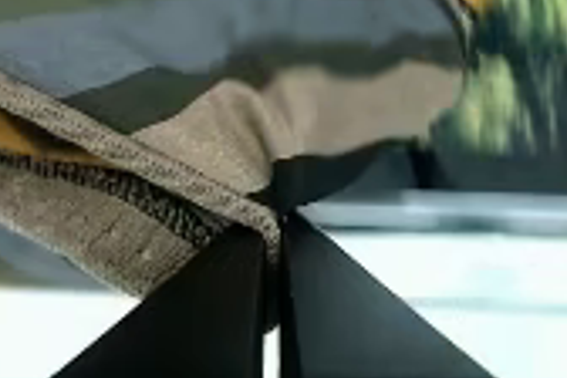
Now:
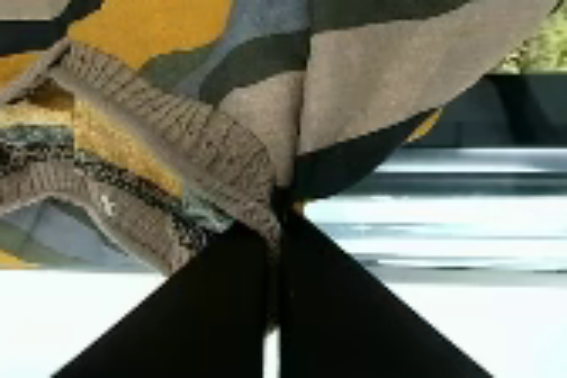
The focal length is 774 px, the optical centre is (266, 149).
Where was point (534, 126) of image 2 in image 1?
[429, 184]
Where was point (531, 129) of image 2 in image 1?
[427, 187]
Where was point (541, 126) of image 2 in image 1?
[434, 184]
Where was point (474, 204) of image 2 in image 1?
[382, 246]
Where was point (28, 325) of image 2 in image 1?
out of view
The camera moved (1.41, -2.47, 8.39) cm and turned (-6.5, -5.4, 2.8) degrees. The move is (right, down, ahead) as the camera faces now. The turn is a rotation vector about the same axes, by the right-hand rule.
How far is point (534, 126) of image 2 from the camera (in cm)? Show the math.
Match in image 1: (429, 184)
Lens distortion: small
With the camera's turn undone = (429, 184) rotated by (6.5, 5.4, -2.8) degrees = (507, 86)
Parallax in y = 86 − 126 = -40 px
Pixels from centre = 86 − 149 = -63 px
Depth = (focal length × move down − pixels from centre × move ahead) / parallax = (774 × (-2.47) − (-63) × 8.39) / (-40) = (-1911.78 − (-528.57)) / (-40) = -1383.21 / (-40) = 34.6 cm
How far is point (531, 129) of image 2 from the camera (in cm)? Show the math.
Match in image 1: (427, 187)
Lens distortion: small
With the camera's turn undone = (427, 187) rotated by (6.5, 5.4, -2.8) degrees = (505, 89)
Parallax in y = 89 − 129 = -40 px
Pixels from centre = 89 − 149 = -60 px
Depth = (focal length × move down − pixels from centre × move ahead) / parallax = (774 × (-2.47) − (-60) × 8.39) / (-40) = (-1911.78 − (-503.4)) / (-40) = -1408.38 / (-40) = 35.2 cm
